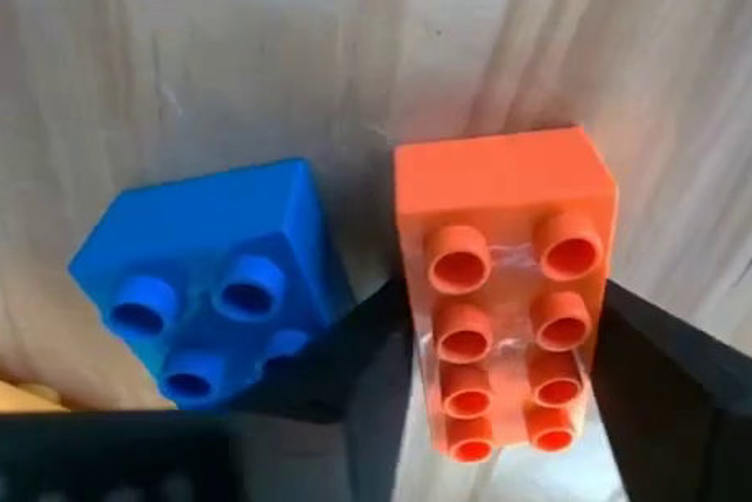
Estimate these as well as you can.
> If tape were laid horizontally from the left edge of the picture, which would it reach only using more tape, the block at pixel (507, 198) or the small blue plastic brick at pixel (206, 270)?
the block
> If someone who confuses left with right were asked to point at the object on the left here, which would they point at, the small blue plastic brick at pixel (206, 270) or the block at pixel (507, 198)?
the block
